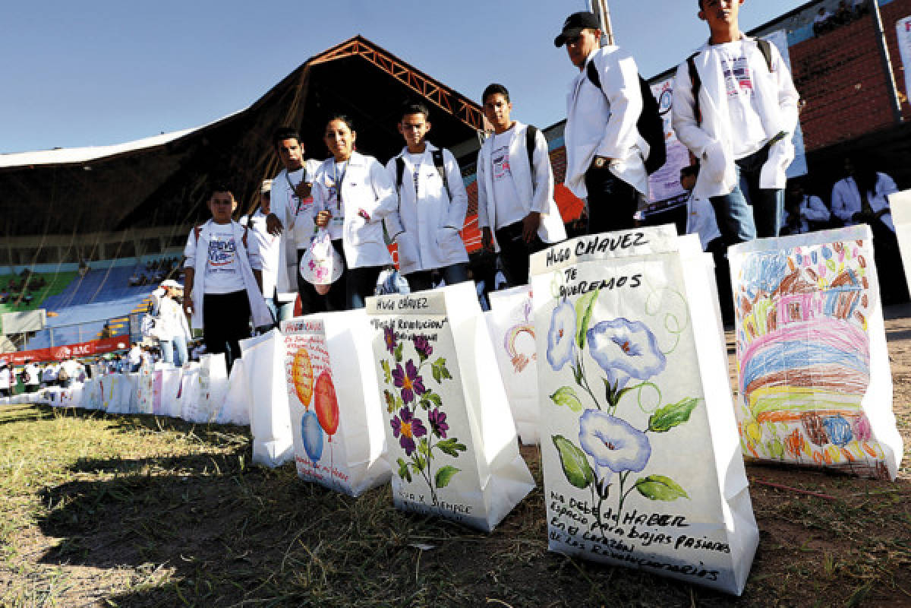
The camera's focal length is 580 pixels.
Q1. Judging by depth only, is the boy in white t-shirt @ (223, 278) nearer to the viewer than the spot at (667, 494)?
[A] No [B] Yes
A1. A

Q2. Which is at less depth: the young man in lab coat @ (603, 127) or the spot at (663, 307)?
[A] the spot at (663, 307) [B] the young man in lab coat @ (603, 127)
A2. A

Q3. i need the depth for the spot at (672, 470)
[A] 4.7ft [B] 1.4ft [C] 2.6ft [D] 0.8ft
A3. A

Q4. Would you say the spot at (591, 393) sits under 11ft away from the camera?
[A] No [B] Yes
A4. B

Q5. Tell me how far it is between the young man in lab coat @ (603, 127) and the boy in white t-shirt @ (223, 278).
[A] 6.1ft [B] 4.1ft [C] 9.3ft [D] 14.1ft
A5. C

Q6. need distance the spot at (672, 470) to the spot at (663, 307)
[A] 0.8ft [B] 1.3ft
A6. B

